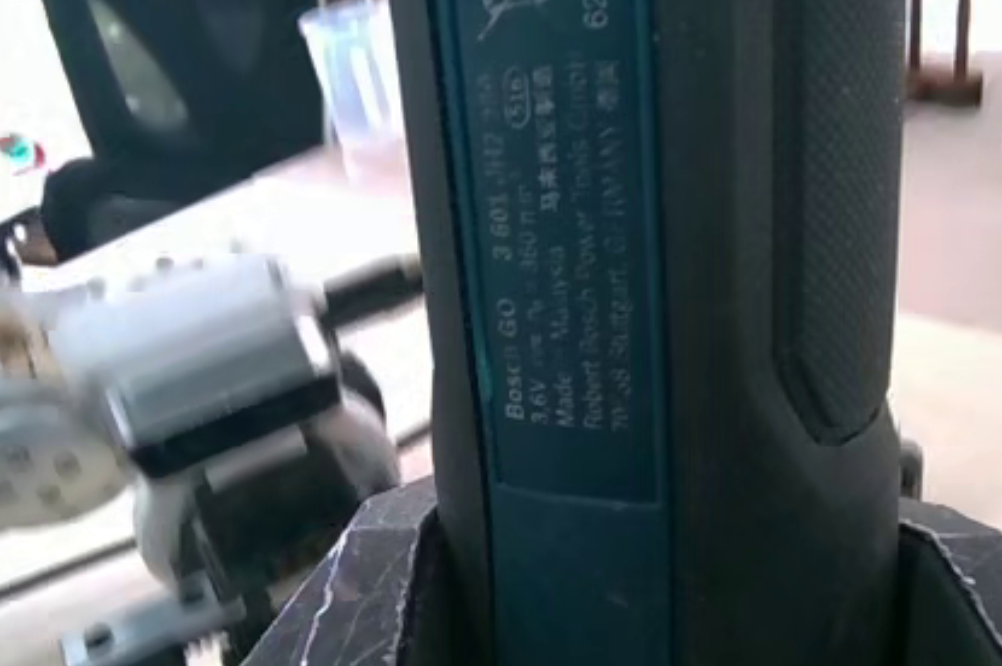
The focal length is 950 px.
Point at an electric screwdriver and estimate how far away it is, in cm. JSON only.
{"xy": [650, 15], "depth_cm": 5.6}
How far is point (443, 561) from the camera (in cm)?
7.7
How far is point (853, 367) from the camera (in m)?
0.07
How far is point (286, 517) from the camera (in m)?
0.20
